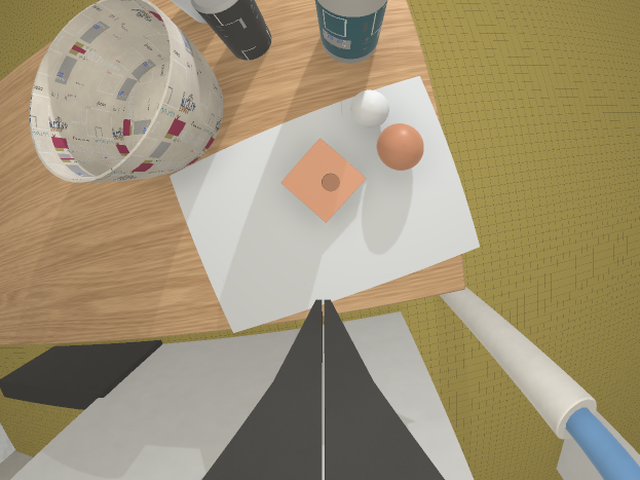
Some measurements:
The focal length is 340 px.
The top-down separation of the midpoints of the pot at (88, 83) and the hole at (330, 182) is 22.9cm.
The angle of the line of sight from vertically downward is 9°.
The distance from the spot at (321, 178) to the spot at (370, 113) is 8.9cm.
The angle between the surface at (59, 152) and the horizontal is 89°.
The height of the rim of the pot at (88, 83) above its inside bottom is 15.5cm.
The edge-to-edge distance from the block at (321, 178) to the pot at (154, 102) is 9.8cm.
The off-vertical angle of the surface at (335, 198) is 90°.
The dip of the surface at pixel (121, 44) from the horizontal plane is 86°.
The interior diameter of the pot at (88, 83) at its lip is 17.4cm.
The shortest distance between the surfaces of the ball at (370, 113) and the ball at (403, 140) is 0.7cm.
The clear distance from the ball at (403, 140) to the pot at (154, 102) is 18.0cm.
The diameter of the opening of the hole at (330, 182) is 2.0cm.
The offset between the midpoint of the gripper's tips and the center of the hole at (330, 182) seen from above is 6.0cm.
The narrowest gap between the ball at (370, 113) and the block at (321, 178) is 4.0cm.
